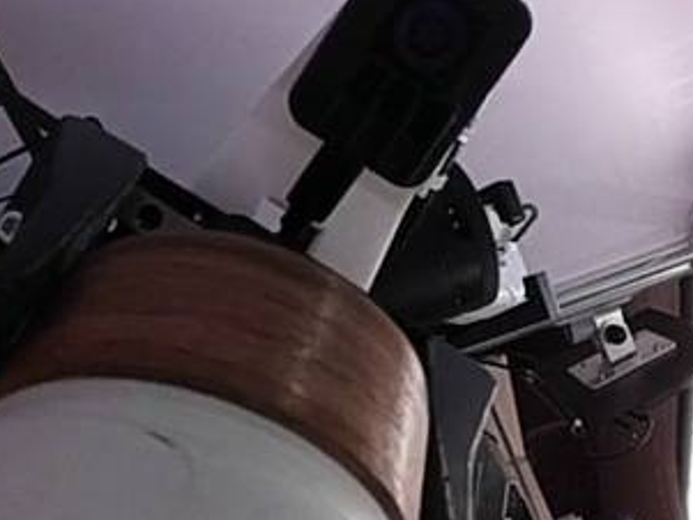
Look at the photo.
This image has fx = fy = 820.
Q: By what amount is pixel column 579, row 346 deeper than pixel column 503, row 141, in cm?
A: about 16.3 cm
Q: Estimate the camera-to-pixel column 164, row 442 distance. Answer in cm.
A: about 7.5 cm
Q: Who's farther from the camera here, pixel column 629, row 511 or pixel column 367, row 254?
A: pixel column 629, row 511
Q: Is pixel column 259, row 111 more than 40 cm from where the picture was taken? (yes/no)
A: no
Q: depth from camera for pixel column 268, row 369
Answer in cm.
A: about 8.9 cm
